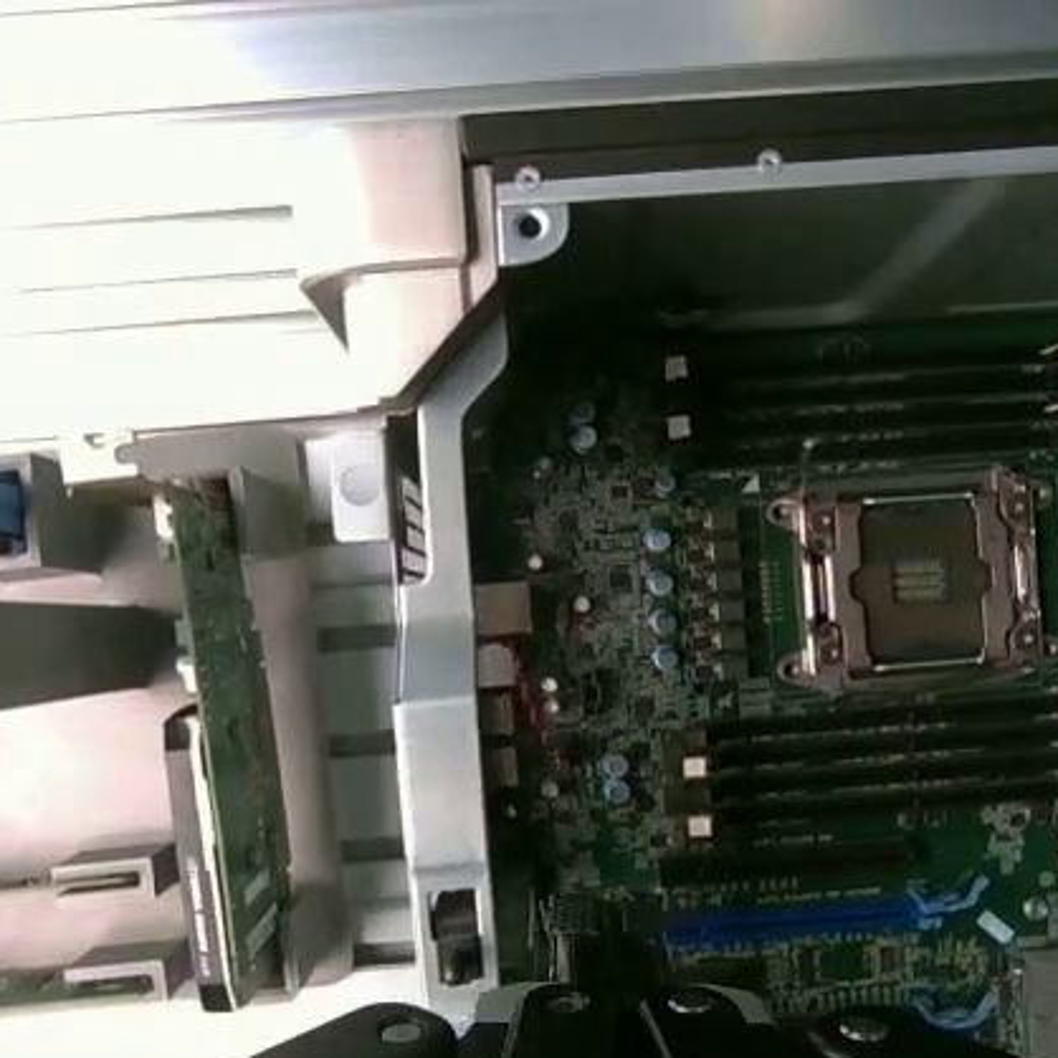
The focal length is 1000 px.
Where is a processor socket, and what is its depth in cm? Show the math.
Position in the image: (922, 601)
Endpoints: (803, 590), (1035, 575)
Span in the image = √((1035 - 803)² + (590 - 575)²) = 232 px
True span ≈ 8.3 cm
Distance from the camera = focal length · true span / span in the image = 1000 · 8.3 / 232 = 35.8 cm
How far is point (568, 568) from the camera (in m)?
0.354
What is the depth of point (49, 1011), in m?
0.358
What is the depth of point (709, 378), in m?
0.351
